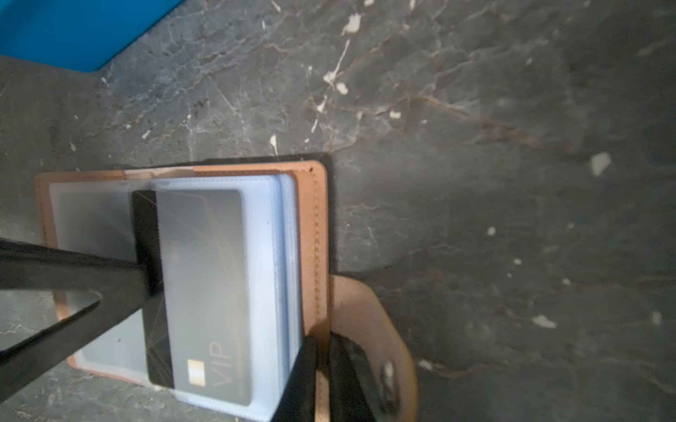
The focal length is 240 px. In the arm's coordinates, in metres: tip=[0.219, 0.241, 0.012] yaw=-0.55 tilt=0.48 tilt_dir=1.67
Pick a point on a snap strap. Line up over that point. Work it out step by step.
Snap strap: pixel (369, 314)
Where the gripper would land: (321, 346)
Offset right in the image: about 0.018 m
Offset up in the image: about 0.015 m
Image right, in the arm's axes = (cos(yaw), sin(yaw)) = (cos(-0.55), sin(-0.55)) = (0.853, -0.523)
Image up, in the arm's axes = (-sin(yaw), cos(yaw)) = (0.523, 0.853)
Move = offset right * image right + offset up * image up = 0.018 * (0.853, -0.523) + 0.015 * (0.523, 0.853) = (0.023, 0.003) m
Target = tip + move = (0.219, 0.241) + (0.023, 0.003) = (0.242, 0.244) m
Distance to move = sqrt(0.023^2 + 0.003^2) = 0.023 m
Lined up before moving (within 0.02 m)? 0.023 >= 0.02, so no
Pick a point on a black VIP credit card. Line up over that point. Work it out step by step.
Black VIP credit card: pixel (146, 237)
Where the gripper would land: (321, 346)
Offset right in the image: about -0.080 m
Offset up in the image: about 0.038 m
Image right, in the arm's axes = (cos(yaw), sin(yaw)) = (cos(-0.55), sin(-0.55)) = (0.853, -0.523)
Image up, in the arm's axes = (-sin(yaw), cos(yaw)) = (0.523, 0.853)
Move = offset right * image right + offset up * image up = -0.080 * (0.853, -0.523) + 0.038 * (0.523, 0.853) = (-0.048, 0.074) m
Target = tip + move = (0.219, 0.241) + (-0.048, 0.074) = (0.171, 0.315) m
Distance to move = sqrt((-0.048)^2 + 0.074^2) = 0.088 m
Lined up before moving (within 0.02 m)? 0.088 >= 0.02, so no
